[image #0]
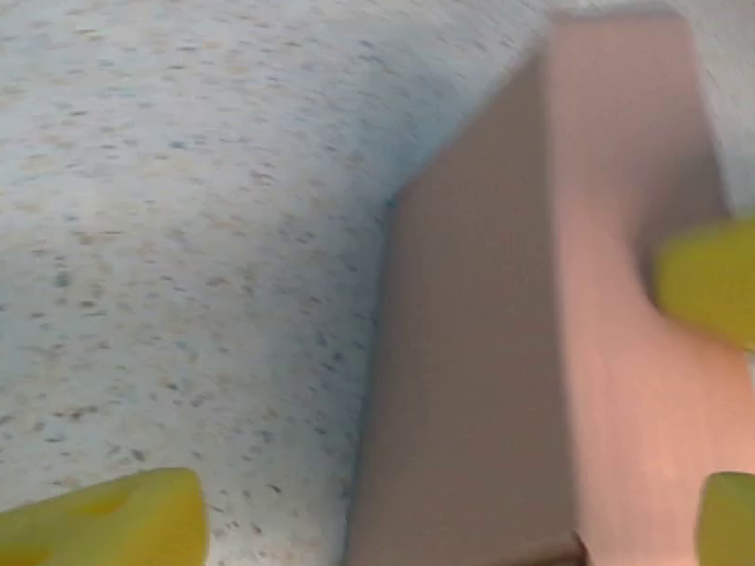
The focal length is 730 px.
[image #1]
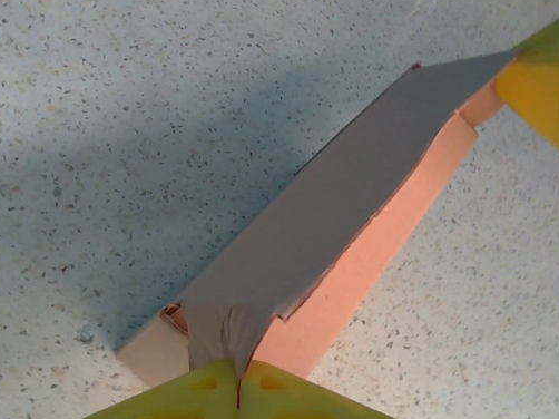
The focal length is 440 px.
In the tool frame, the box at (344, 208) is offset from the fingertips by 3 cm right, 2 cm up and 5 cm forward.
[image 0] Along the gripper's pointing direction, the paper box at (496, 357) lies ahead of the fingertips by 7 cm.
